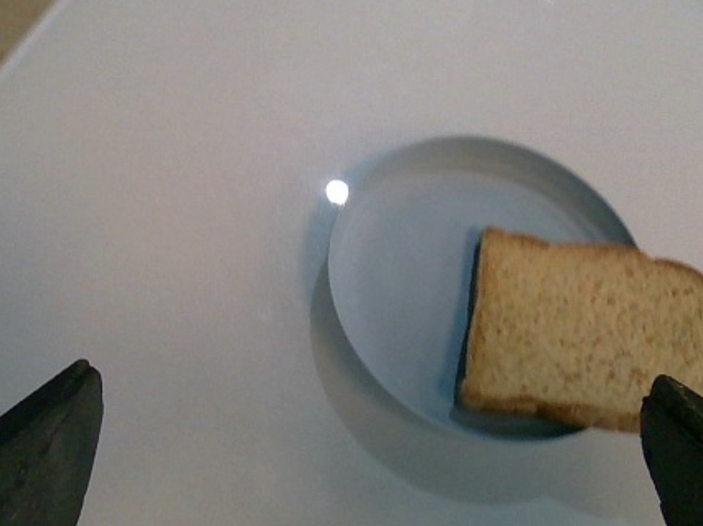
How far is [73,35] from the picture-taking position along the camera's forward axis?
18.48 inches

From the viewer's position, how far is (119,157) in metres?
0.42

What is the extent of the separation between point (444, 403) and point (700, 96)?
353mm

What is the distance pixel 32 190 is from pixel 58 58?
0.12 metres

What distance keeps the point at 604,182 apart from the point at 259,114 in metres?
0.25

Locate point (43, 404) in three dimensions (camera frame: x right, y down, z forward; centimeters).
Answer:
(-4.0, 1.8, 8.3)

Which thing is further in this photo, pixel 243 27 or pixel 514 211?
pixel 243 27

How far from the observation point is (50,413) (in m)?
0.08

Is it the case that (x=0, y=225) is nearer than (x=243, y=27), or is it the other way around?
(x=0, y=225)

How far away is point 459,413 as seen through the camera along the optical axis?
36.9 centimetres

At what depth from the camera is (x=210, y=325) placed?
37.8 centimetres

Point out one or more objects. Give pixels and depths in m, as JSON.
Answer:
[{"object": "bread", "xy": [591, 330], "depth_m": 0.370}, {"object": "plate", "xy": [401, 267], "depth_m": 0.409}]

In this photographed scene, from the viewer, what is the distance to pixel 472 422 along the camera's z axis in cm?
36.6

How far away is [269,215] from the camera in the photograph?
41.9cm

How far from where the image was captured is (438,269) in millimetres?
412

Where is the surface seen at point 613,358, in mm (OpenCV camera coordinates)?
(139, 51, 361)

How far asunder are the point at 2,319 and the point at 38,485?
1.068 feet

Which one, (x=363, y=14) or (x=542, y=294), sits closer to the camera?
(x=542, y=294)
